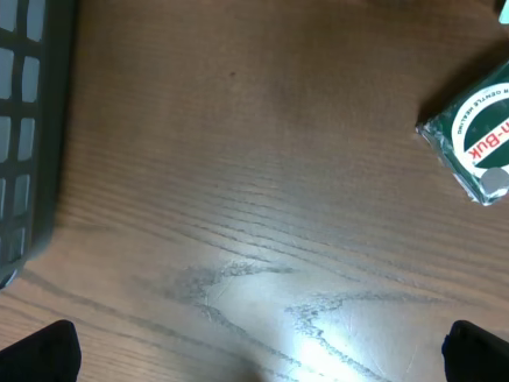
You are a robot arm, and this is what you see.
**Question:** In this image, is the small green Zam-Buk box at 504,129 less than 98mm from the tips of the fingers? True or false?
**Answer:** False.

